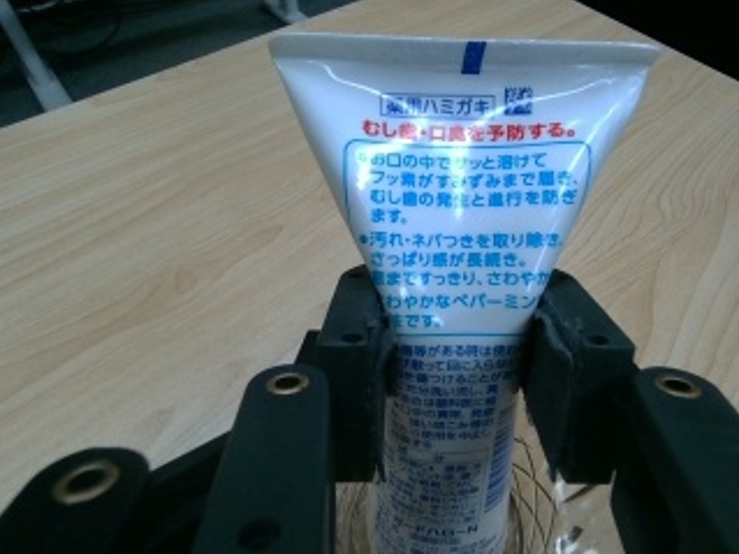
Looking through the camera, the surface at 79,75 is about 56.9 in away.
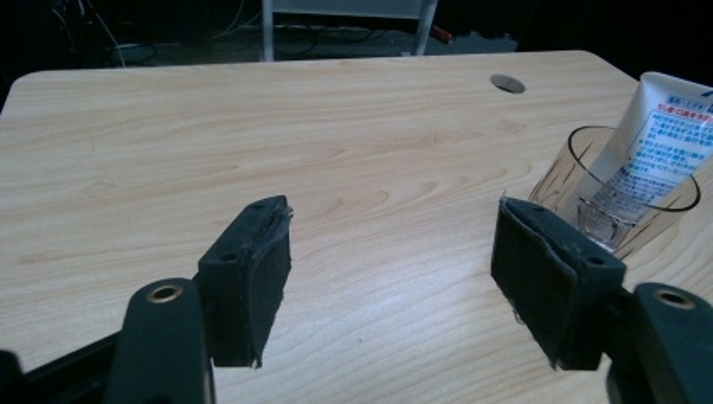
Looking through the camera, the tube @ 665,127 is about 7.4 in away.
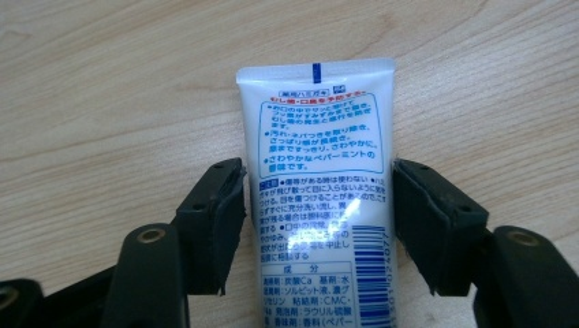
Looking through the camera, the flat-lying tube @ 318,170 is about 3.6 in away.
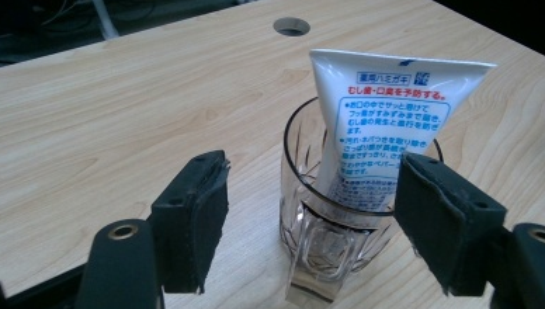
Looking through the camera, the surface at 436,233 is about 3.0 in away.
